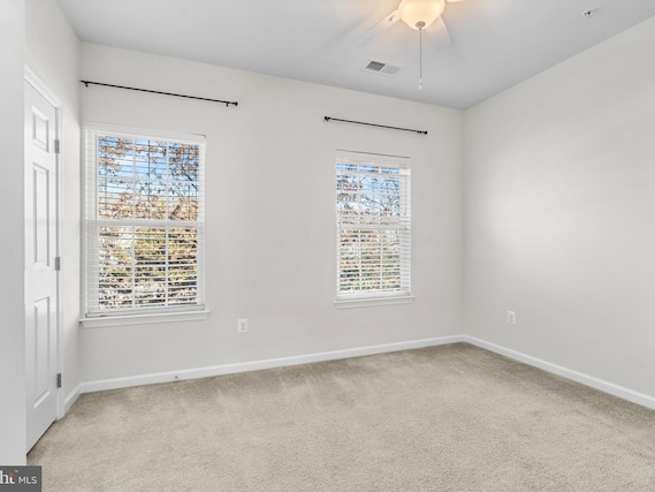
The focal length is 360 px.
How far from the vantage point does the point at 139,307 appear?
309cm

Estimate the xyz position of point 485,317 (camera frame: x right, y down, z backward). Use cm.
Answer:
(183, 83, -409)

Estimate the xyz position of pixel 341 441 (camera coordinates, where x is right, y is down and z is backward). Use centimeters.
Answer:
(9, 120, -218)

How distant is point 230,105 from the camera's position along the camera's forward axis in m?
3.32

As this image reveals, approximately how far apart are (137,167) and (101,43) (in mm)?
1020

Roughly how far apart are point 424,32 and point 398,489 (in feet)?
9.92

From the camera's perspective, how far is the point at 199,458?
203cm

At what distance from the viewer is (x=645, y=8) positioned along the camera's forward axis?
2.47 metres

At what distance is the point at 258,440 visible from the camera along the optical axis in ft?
7.23

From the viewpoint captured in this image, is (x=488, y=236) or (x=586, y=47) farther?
(x=488, y=236)

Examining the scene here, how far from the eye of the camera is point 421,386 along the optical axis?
3021 mm

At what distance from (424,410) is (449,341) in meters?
1.88

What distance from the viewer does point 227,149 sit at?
3.31 m

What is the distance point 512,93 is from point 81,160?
4.12m

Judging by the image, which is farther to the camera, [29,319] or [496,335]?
[496,335]

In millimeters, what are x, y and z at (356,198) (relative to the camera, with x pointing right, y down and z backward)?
(317, -517, -3890)

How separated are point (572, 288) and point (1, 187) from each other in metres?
3.86

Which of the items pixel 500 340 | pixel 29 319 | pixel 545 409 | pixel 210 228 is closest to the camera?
pixel 29 319

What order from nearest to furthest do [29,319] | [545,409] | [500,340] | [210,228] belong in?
1. [29,319]
2. [545,409]
3. [210,228]
4. [500,340]

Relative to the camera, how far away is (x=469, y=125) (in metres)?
4.30

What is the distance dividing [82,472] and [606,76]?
4.51 meters

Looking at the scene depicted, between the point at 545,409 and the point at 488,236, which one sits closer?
the point at 545,409

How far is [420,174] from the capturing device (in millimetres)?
4147
